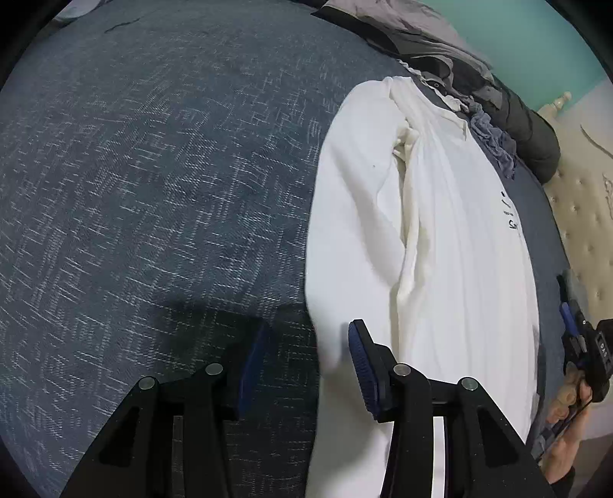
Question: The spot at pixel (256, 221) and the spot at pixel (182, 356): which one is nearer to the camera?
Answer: the spot at pixel (182, 356)

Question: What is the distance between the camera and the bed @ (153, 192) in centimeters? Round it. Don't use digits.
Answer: eleven centimetres

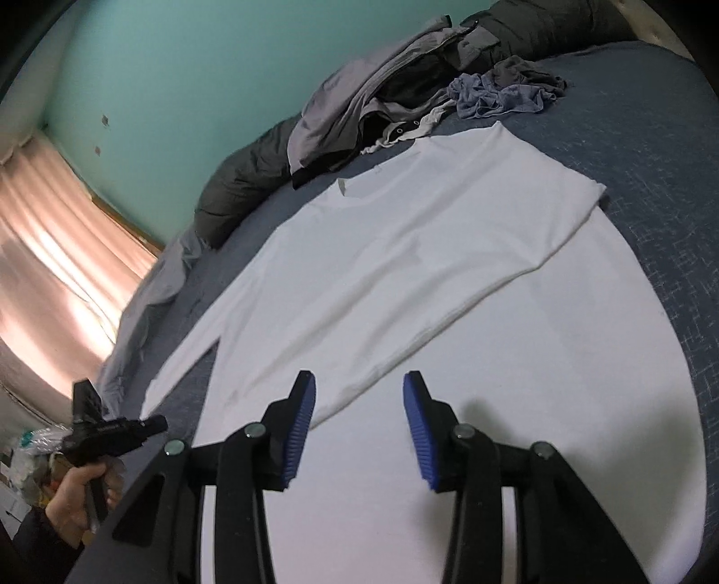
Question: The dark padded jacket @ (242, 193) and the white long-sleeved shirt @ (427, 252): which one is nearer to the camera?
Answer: the white long-sleeved shirt

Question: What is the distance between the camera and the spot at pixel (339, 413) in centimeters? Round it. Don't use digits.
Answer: twenty centimetres

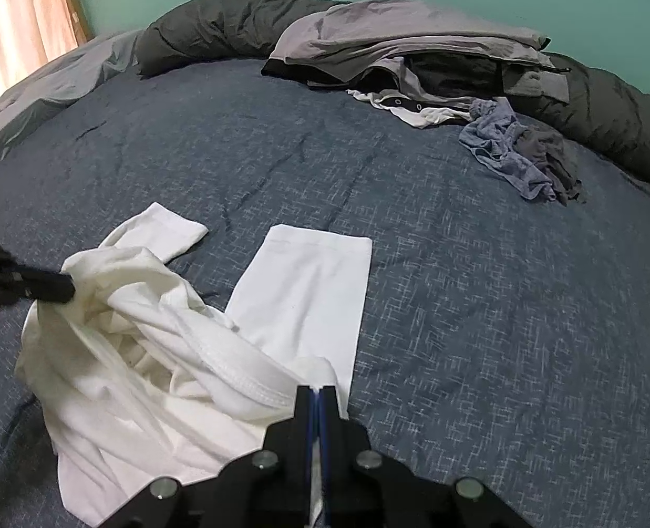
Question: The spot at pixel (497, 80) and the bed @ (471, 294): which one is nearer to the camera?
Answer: the bed @ (471, 294)

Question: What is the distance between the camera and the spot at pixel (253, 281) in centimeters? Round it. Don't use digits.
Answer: thirty centimetres

